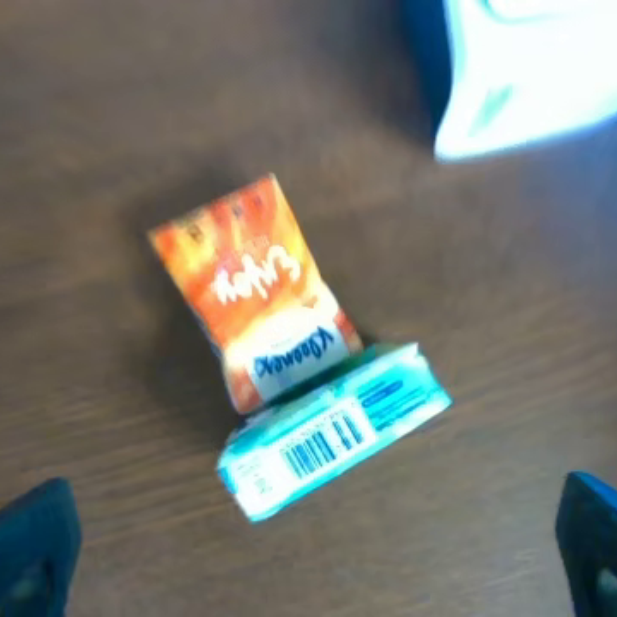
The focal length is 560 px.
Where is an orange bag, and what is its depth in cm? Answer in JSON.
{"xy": [230, 247], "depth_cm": 20.5}
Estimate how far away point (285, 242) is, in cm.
20.7
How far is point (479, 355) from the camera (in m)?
0.239
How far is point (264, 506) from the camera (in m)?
0.176
